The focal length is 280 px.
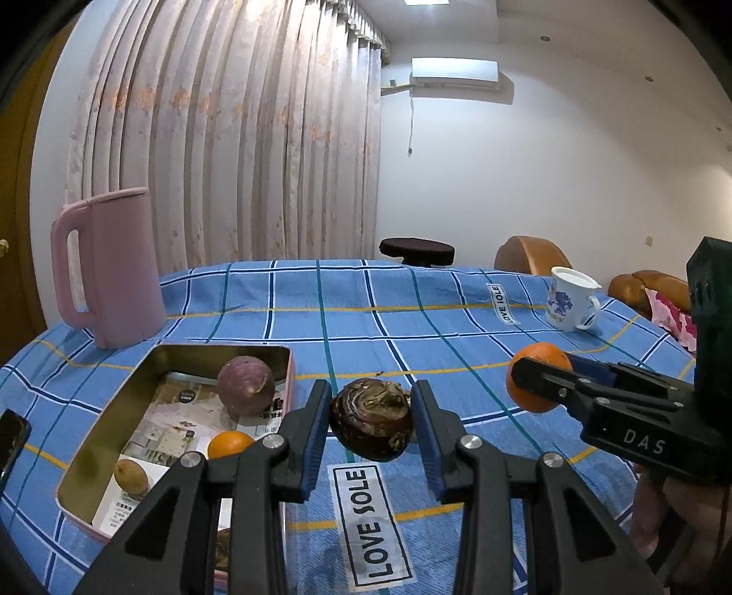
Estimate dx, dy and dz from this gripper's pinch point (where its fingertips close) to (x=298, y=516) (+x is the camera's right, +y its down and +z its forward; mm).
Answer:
(-44, 92, 10)

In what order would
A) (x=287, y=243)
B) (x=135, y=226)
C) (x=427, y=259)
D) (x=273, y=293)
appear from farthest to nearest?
(x=427, y=259)
(x=287, y=243)
(x=273, y=293)
(x=135, y=226)

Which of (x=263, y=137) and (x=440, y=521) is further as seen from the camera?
(x=263, y=137)

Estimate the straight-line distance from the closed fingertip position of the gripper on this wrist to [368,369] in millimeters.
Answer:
170

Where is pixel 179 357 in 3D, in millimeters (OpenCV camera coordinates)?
(-191, 42, 235)

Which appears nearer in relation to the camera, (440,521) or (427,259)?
(440,521)

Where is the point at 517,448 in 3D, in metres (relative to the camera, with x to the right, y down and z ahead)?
(0.126, 0.113, 0.196)

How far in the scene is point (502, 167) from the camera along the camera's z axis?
2079 millimetres

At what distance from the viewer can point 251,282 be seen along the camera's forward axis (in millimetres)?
428

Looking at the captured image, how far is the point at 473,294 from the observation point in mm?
465

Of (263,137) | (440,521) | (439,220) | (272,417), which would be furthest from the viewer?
(439,220)

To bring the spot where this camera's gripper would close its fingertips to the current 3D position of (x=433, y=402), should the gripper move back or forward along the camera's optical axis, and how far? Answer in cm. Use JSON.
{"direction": "back", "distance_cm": 3.1}

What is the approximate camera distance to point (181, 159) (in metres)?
0.768

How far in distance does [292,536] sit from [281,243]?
147.0 cm

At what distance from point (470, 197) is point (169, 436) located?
2679 mm

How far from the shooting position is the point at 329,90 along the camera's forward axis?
1.446m

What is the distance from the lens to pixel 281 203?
1.353m

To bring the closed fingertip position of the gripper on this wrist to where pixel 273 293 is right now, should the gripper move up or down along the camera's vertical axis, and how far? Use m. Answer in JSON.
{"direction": "up", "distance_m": 0.070}

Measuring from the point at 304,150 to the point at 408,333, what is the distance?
1.537 meters

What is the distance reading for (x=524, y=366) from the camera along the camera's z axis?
0.476 ft

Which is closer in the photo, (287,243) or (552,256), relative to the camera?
(552,256)

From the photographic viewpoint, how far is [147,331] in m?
0.316

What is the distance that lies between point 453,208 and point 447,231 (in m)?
0.230

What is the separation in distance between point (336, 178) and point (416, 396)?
2155 millimetres

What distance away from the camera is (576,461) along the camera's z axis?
16.8 centimetres

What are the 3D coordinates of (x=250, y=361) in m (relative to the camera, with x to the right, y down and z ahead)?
(-0.097, 0.038, 0.214)

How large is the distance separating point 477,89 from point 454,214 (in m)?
1.324
